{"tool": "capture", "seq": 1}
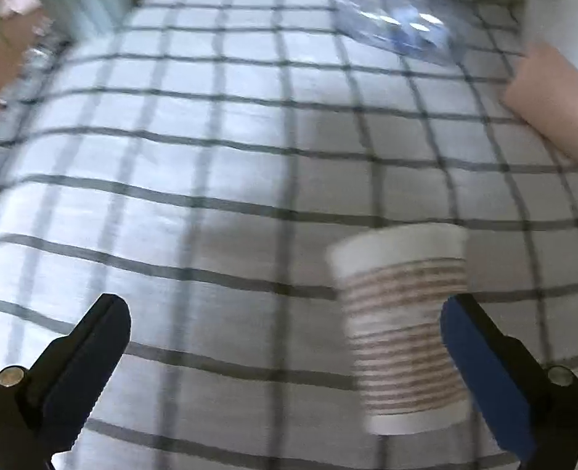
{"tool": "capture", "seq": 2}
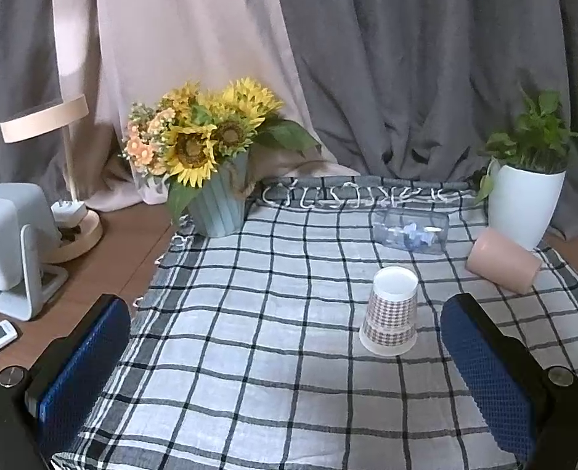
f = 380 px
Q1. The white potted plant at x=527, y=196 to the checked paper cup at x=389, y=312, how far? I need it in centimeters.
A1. 33.3

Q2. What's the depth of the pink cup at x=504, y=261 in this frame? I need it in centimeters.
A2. 50.0

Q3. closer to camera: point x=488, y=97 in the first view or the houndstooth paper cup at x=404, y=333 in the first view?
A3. houndstooth paper cup at x=404, y=333 in the first view

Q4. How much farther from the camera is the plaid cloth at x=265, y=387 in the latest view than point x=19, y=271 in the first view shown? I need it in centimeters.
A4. 18.8

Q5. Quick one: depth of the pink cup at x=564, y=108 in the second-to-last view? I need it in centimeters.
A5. 24.0

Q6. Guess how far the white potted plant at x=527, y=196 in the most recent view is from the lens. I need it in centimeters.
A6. 53.2

